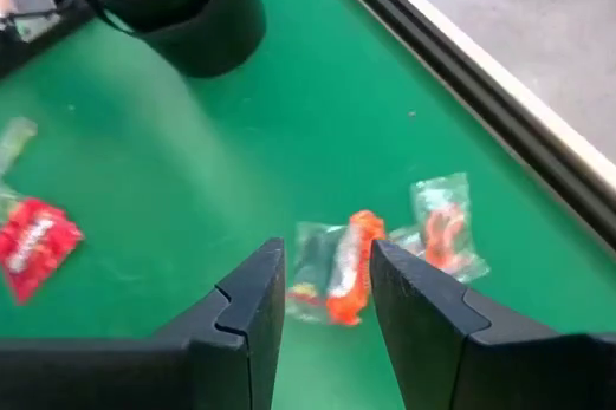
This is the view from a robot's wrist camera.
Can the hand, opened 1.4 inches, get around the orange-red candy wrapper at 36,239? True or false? False.
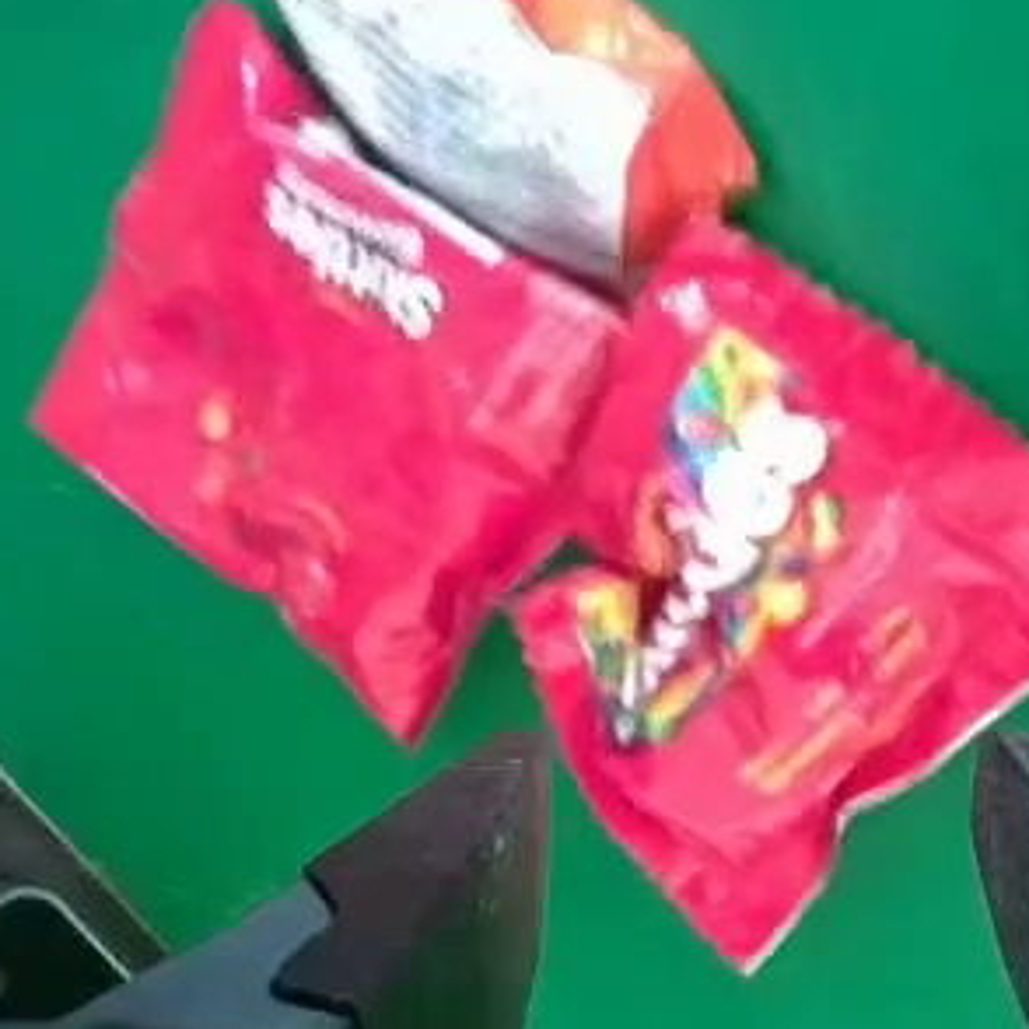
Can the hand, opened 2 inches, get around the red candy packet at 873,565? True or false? False.
